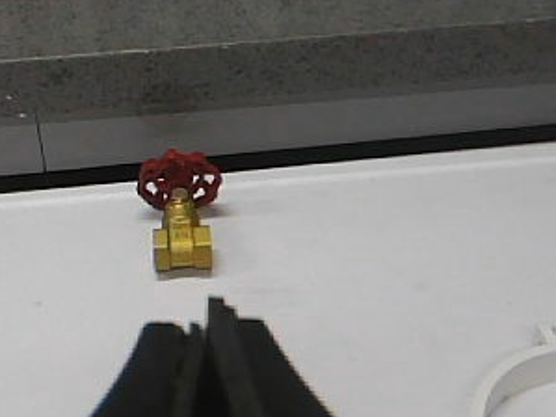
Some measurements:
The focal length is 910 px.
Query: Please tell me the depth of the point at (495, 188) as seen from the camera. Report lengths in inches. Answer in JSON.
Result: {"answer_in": 23.5}
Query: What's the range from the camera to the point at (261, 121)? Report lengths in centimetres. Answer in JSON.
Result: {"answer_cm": 60.1}
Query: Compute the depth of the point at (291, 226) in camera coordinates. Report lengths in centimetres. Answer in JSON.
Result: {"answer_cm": 56.6}
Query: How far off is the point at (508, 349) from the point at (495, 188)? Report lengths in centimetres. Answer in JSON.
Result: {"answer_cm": 14.5}
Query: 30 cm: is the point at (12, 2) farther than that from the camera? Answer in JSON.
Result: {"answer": true}
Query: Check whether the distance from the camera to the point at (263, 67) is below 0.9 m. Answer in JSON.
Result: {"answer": true}
